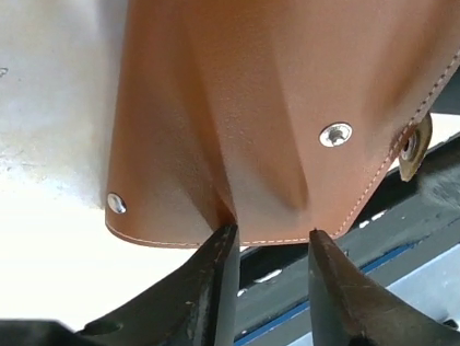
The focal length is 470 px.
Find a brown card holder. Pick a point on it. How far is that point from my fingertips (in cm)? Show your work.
Where the fingertips would meet: pixel (270, 242), depth ≈ 14.9 cm
Brown card holder: pixel (308, 19), depth ≈ 9.7 cm
Forward = object depth - fingertip depth = 9.7 - 14.9 = -5.2 cm
Right of the fingertips ≈ 0.8 cm
Down from the fingertips ≈ -5.2 cm
Total distance = sqrt(forward^2 + right^2 + down^2) = sqrt((-5.2)^2 + 0.8^2 + (-5.2)^2) = 7.4 cm
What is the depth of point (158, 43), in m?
0.099
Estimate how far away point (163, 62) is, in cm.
10.2
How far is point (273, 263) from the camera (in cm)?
24.7
